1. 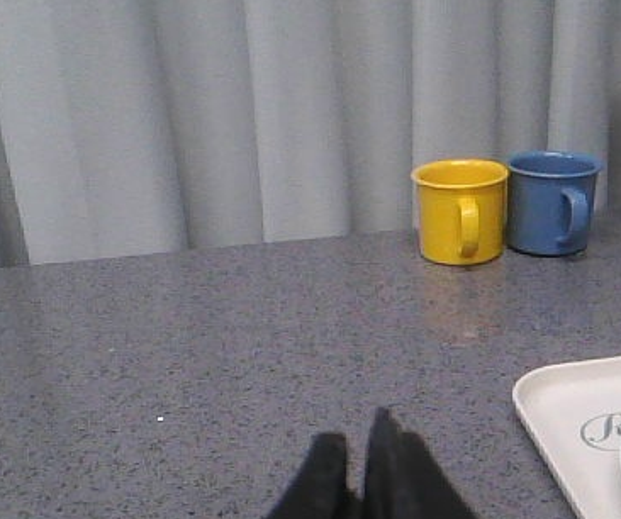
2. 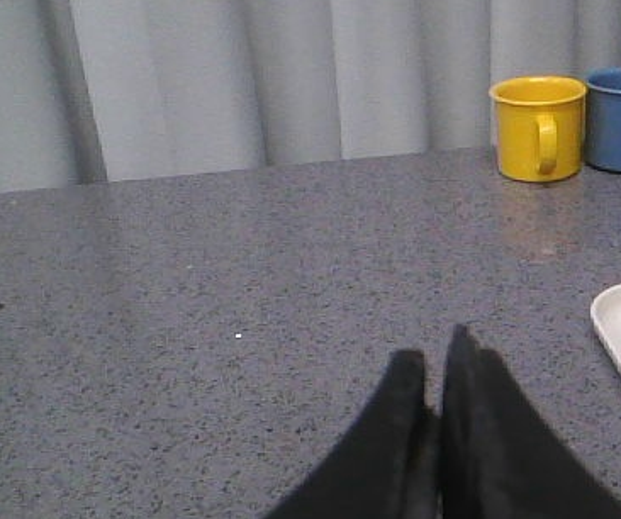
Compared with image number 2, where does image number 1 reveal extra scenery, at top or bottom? top
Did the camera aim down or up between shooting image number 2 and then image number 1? up
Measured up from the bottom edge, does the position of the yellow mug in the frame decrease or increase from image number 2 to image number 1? decrease
